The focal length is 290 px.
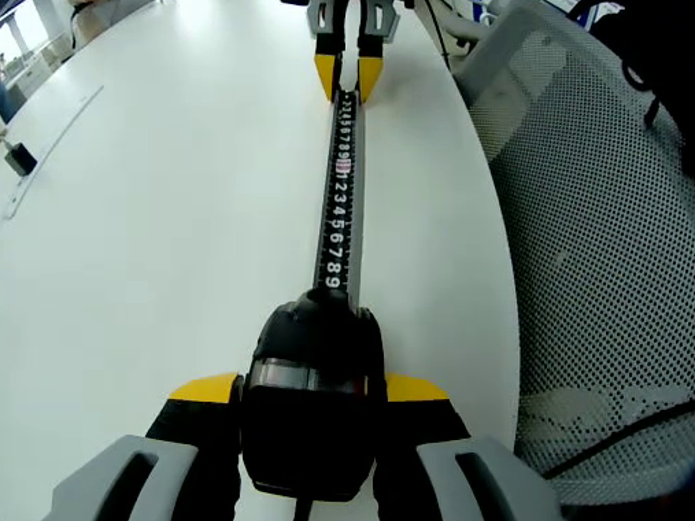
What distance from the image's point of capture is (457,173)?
9.09 inches

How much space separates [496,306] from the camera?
7.27 inches

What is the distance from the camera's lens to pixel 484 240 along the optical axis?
0.673 feet

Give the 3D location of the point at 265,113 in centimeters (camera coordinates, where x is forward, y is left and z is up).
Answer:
(25.9, 8.1, 14.9)

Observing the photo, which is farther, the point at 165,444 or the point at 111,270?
the point at 111,270

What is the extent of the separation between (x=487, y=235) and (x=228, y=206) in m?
0.203

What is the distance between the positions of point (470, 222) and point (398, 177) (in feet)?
0.225

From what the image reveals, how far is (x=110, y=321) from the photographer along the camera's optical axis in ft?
0.534

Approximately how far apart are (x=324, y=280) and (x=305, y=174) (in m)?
0.092

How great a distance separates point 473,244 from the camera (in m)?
0.203

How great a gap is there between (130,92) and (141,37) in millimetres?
388

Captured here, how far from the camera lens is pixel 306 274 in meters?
0.189

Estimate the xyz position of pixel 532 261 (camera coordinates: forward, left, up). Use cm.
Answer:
(20.7, -15.5, -0.3)

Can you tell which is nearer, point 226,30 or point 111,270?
point 111,270

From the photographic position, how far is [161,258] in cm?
18.7

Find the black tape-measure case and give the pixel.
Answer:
[311,381]

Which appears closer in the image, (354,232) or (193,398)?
(193,398)

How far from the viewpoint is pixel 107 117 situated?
0.896ft
